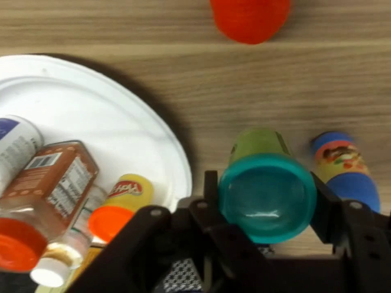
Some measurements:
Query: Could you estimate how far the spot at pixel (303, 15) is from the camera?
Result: The spot at pixel (303, 15) sits about 192 millimetres away.
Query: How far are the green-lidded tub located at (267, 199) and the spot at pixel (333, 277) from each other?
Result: Somewhere around 69 millimetres.
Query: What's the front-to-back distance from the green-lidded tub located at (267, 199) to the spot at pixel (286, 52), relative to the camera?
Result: The spot at pixel (286, 52) sits 54 millimetres further back.
